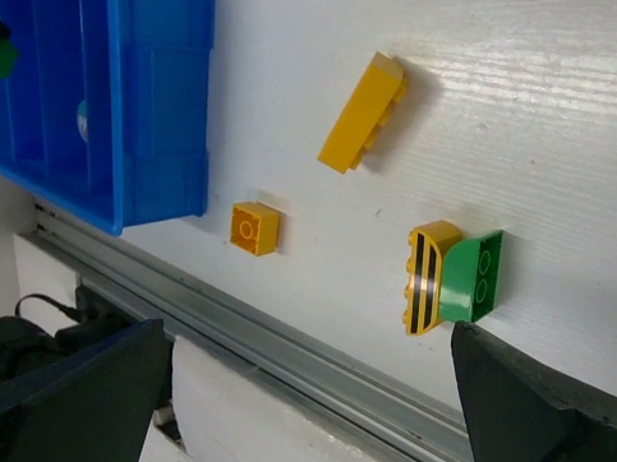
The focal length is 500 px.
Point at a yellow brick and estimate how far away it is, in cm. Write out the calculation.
Location: (382, 86)
Opposite edges: (333, 167), (396, 62)
Size in the image = √((396 − 333)² + (167 − 62)²) = 122 px
Real size ≈ 6.8 cm
Distance from the camera = focal length × real size / size in the image = 500 × 6.8 / 122 = 27.9 cm
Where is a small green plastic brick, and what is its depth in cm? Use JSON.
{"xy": [473, 259], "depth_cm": 25.3}
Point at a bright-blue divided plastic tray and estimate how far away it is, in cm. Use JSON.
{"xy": [115, 38], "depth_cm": 32.2}
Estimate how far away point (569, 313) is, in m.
0.258
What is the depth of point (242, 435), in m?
0.462
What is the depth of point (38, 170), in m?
0.496
